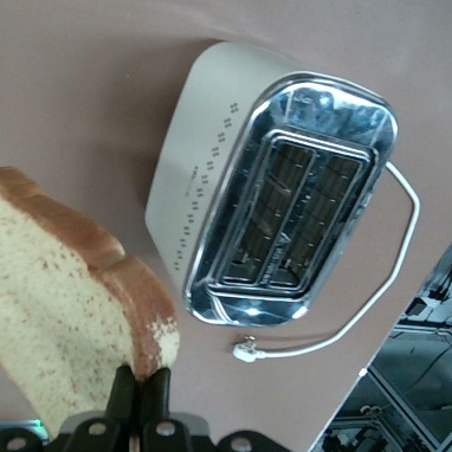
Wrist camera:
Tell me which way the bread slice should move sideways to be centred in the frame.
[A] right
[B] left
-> A
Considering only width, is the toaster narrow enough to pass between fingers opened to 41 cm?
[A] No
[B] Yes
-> B
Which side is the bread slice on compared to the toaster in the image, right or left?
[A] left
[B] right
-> A
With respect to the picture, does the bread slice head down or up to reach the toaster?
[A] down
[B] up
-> B
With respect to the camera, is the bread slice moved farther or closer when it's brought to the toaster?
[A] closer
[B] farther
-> B
